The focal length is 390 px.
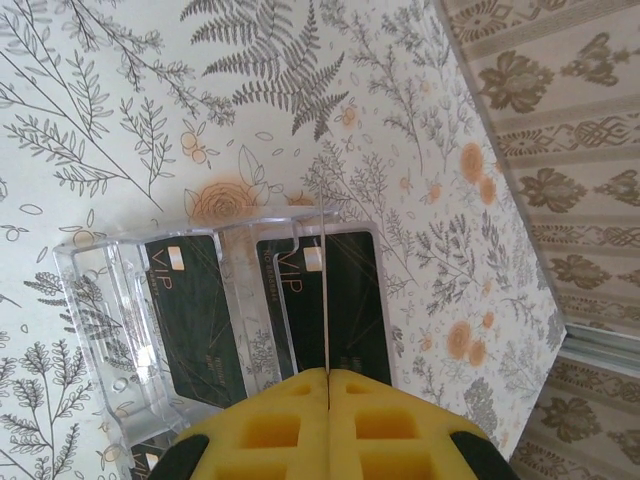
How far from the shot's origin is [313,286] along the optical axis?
17.4 centimetres

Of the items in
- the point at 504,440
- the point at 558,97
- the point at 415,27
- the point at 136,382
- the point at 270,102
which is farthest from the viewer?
the point at 504,440

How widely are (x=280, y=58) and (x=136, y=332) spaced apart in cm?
19.1

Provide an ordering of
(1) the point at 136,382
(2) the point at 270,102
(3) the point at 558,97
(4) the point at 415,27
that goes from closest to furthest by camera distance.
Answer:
(1) the point at 136,382 → (2) the point at 270,102 → (4) the point at 415,27 → (3) the point at 558,97

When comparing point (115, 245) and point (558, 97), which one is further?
point (558, 97)

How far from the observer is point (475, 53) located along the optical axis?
39.0cm

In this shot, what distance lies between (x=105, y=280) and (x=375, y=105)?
0.749ft

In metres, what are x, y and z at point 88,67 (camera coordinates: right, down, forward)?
(-0.117, -0.086, 0.193)

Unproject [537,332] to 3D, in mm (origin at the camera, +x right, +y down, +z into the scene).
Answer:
(281, 122, 508)

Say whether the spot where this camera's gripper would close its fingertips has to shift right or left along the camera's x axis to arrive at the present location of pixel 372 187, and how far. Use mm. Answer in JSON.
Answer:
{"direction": "right", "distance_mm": 39}

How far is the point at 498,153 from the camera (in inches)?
17.00

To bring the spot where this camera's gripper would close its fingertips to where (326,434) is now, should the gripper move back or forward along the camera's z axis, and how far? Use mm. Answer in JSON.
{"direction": "back", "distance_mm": 28}

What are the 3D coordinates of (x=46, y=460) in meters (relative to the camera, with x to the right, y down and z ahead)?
(-0.138, 0.111, 0.194)

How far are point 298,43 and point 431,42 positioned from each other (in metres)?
0.14

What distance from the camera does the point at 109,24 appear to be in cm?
19.7

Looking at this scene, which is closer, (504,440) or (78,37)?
(78,37)

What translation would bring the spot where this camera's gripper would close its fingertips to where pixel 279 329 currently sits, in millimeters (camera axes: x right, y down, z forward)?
(-22, 7, 92)

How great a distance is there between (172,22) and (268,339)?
0.591 feet

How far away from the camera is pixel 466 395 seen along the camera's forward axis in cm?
41.6

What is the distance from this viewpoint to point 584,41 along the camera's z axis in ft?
1.08

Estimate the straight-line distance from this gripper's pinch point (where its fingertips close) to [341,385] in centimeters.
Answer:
1.4

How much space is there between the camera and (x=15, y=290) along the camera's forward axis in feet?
0.60

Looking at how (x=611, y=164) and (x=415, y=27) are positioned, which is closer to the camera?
(x=415, y=27)

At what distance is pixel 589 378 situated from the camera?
1.868 feet

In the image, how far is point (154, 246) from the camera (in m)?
0.18

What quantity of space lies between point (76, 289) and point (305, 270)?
0.12m

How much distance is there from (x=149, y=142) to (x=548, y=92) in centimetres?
36.5
